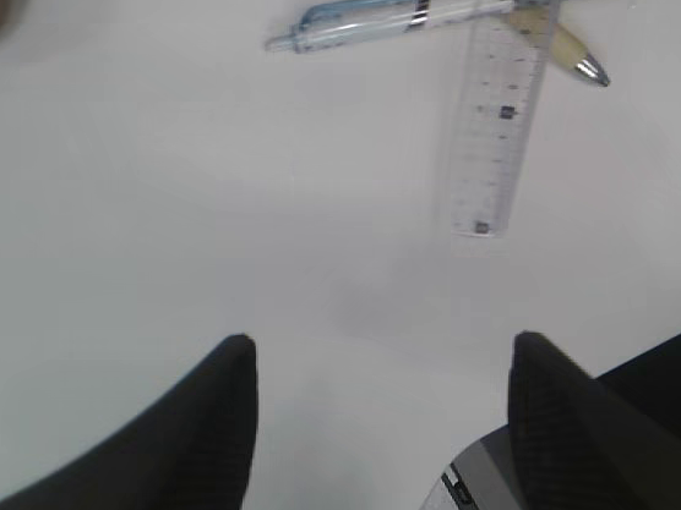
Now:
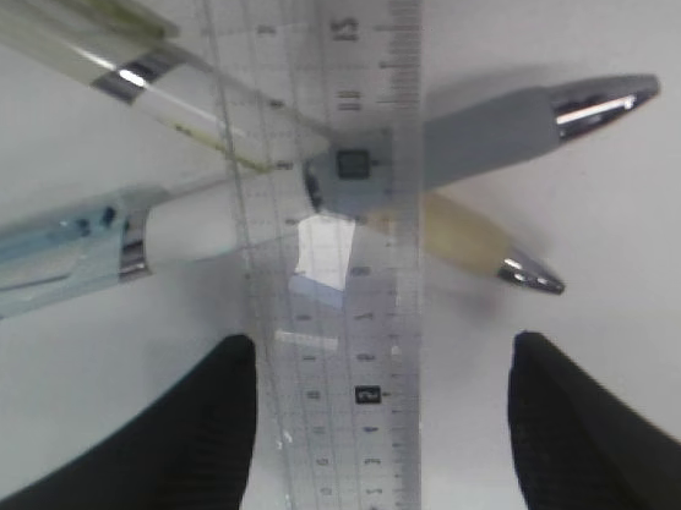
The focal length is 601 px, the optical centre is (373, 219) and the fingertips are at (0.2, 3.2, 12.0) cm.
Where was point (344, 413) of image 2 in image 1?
[491, 124]
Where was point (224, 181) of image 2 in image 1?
out of view
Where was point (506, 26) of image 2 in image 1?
out of view
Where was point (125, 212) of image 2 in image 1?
out of view
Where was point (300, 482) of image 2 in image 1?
[453, 171]
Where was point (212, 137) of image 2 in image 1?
out of view
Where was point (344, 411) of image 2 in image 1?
[491, 122]
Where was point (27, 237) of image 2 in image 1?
[367, 2]
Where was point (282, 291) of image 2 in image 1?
[484, 41]
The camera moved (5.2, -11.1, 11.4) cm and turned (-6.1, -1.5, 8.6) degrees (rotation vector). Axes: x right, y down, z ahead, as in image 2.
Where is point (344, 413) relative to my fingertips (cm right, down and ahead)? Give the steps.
Same point in image 1: (491, 124)
Lens distortion: small
Corrected for the turn = (491, 124) rotated by (6.1, 1.5, -8.6) degrees = (490, 38)
Shift in y = 38 - 413 = -375 px
Pixels from centre = 38 - 219 = -181 px
Depth = (focal length · move down - pixels from centre · move ahead) / shift = (601 · (-11.1) - (-181) · 11.4) / (-375) = (-6671.1 - (-2063.4)) / (-375) = -4607.7 / (-375) = 12.3 cm
Right of the camera = (x - centre x) · depth / focal length = (344 - 373) · 12.3 / 601 = -0.6 cm
Down from the camera = (y - centre y) · depth / focal length = (413 - 219) · 12.3 / 601 = 4.0 cm
Offset = (right, down, depth) - fingertips = (-0.6, 4.0, 12.3) - (0.2, 3.2, 12.0) = (-0.8, 0.8, 0.3) cm
Between the fingers? yes
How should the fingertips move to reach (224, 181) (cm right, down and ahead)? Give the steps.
Same point in image 1: out of view, so can't triangulate
Depth ≈ 10.8 cm
Right of the camera = (x - centre x) · depth / focal length = (224 - 373) · 10.8 / 601 = -2.7 cm
Down from the camera = (y - centre y) · depth / focal length = (181 - 219) · 10.8 / 601 = -0.7 cm
Offset = (right, down, depth) - fingertips = (-2.7, -0.7, 10.8) - (0.2, 3.2, 12.0) = (-2.9, -3.9, -1.2) cm
Between the fingers? no
